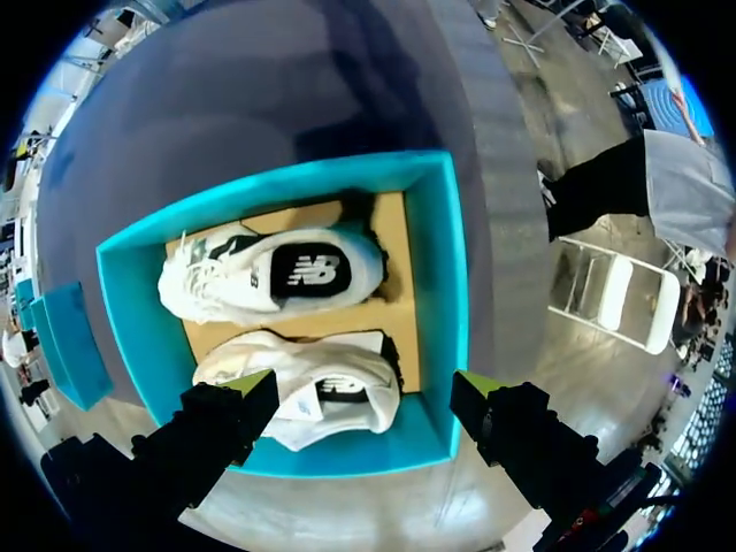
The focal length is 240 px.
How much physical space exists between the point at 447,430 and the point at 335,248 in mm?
228

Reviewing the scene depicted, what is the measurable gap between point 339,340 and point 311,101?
0.317 m

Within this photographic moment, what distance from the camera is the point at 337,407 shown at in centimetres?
26.6

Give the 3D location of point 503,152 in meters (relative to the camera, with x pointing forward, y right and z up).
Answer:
(0.277, 0.200, 0.188)

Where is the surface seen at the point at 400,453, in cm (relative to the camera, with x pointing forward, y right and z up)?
(22.6, 4.0, -19.7)

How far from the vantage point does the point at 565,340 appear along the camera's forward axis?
1.240 m

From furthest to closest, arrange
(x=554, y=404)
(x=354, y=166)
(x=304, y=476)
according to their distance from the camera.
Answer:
(x=554, y=404), (x=304, y=476), (x=354, y=166)

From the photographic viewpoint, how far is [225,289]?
7.87 inches

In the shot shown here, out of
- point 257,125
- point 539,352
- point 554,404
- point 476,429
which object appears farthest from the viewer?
point 554,404

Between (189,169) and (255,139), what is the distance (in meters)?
0.115

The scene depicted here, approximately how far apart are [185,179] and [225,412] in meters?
0.354

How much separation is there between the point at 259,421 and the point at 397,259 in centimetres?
24.5

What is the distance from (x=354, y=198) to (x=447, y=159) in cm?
14.9

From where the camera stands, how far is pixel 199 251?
8.56 inches

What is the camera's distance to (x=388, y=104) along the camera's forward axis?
0.259 m

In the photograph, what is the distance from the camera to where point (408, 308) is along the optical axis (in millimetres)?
308

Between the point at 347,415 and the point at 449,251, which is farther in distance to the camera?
the point at 347,415

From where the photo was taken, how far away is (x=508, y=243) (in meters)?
0.304

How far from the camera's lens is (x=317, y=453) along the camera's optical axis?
0.236 m

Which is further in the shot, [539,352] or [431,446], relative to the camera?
[539,352]

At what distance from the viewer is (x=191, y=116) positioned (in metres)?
0.238

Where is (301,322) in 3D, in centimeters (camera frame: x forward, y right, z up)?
(30.6, -8.3, -5.3)

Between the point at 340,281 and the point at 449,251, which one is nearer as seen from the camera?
the point at 449,251
